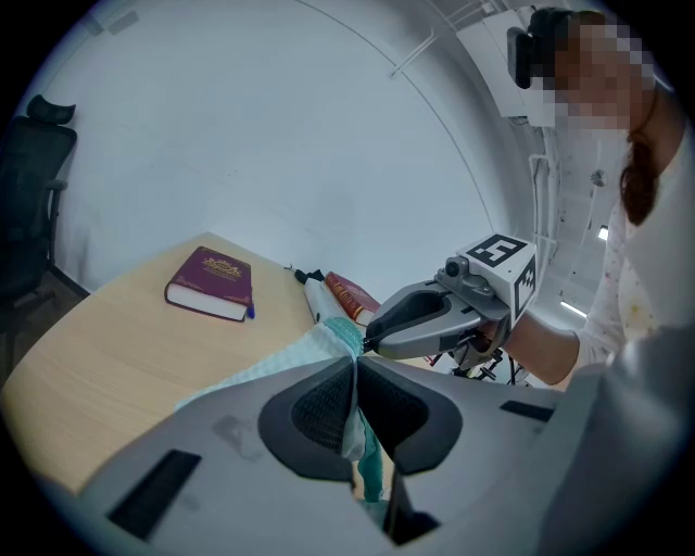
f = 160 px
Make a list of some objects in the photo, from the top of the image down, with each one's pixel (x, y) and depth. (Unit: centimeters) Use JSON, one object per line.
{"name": "red book", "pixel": [210, 281], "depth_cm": 26.2}
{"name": "red book", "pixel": [353, 299], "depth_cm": 46.0}

